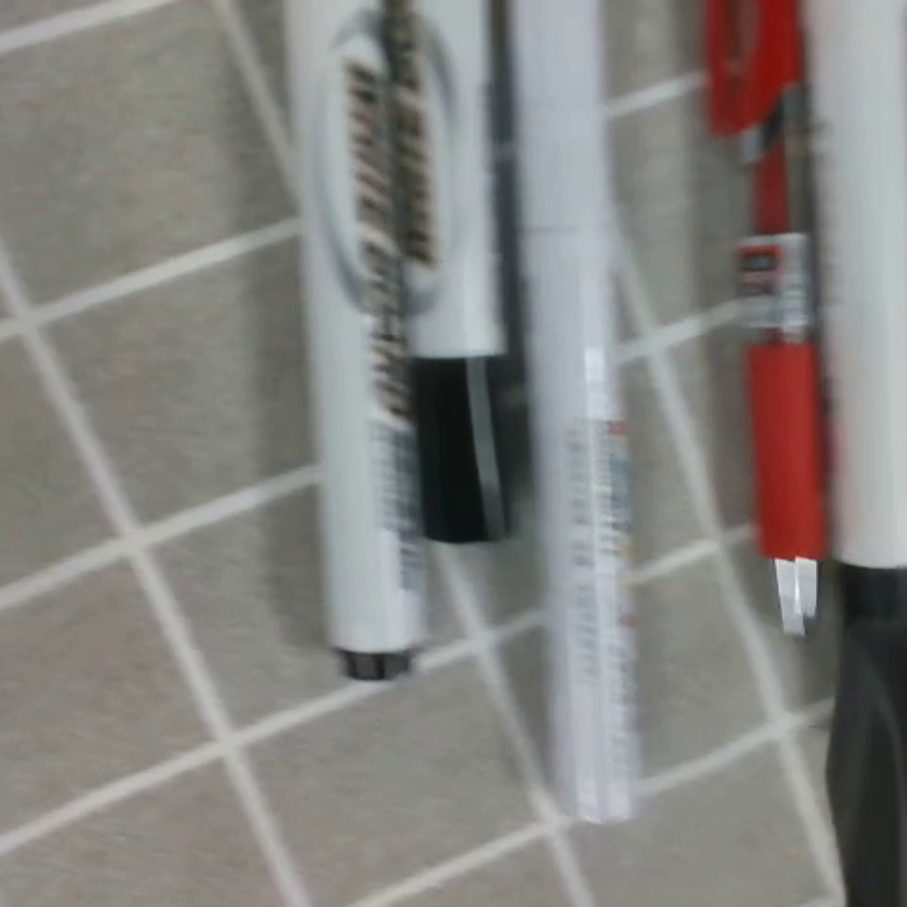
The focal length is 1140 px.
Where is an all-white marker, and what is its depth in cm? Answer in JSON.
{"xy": [584, 530], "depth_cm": 19.5}
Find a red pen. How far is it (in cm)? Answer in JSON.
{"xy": [777, 341], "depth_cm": 19.9}
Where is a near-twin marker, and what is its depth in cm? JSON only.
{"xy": [462, 284], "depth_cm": 18.4}
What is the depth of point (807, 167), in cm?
19.5
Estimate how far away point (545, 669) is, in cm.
21.1
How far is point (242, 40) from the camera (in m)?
0.186
